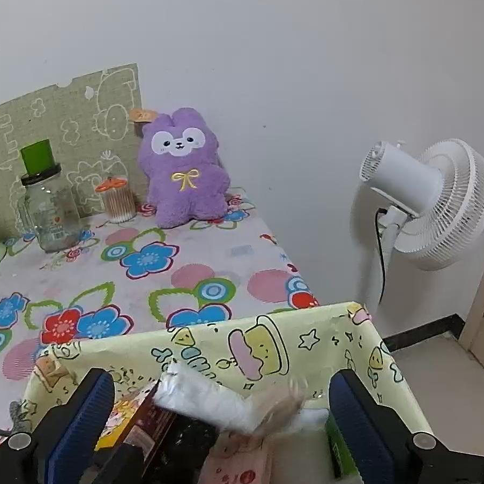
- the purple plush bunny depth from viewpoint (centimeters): 50.2
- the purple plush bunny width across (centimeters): 12.1
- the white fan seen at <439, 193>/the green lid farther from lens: white fan
